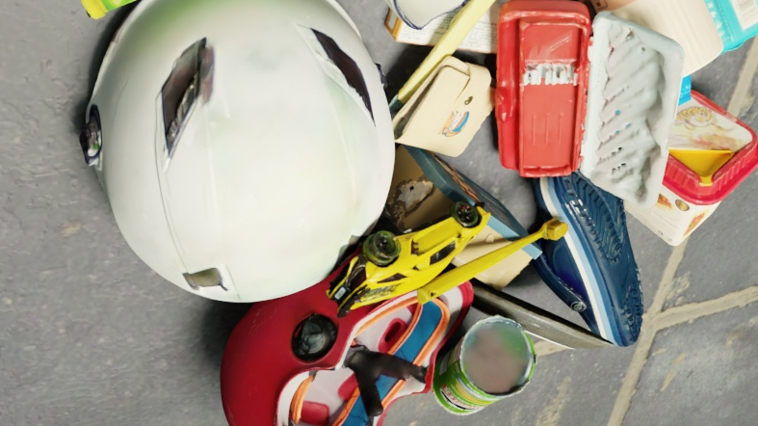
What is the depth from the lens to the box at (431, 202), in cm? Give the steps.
Edge pixels: (396, 150), (538, 255)
Real span across the line of sight ≈ 16.3 cm
Span in pixels = √((538 - 396)² + (255 - 150)²) = 177 px
Focal length ≈ 880 px
Depth = focal length × real span / span in pixels = 880 × 16.3 / 177 = 81.0 cm
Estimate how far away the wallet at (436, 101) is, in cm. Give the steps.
Edge pixels: (484, 66), (414, 147)
Real span across the line of sight ≈ 9.1 cm
Span in pixels = √((484 - 414)² + (147 - 66)²) = 107 px
Depth = focal length × real span / span in pixels = 880 × 9.1 / 107 = 74.8 cm
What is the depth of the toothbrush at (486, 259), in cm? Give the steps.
Edge pixels: (416, 295), (566, 223)
Real span across the line of sight ≈ 14.3 cm
Span in pixels = √((566 - 416)² + (295 - 223)²) = 166 px
Depth = focal length × real span / span in pixels = 880 × 14.3 / 166 = 75.8 cm
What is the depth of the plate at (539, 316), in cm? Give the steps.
Edge pixels: (471, 283), (608, 345)
Real span across the line of sight ≈ 14.8 cm
Span in pixels = √((608 - 471)² + (345 - 283)²) = 150 px
Depth = focal length × real span / span in pixels = 880 × 14.8 / 150 = 86.8 cm
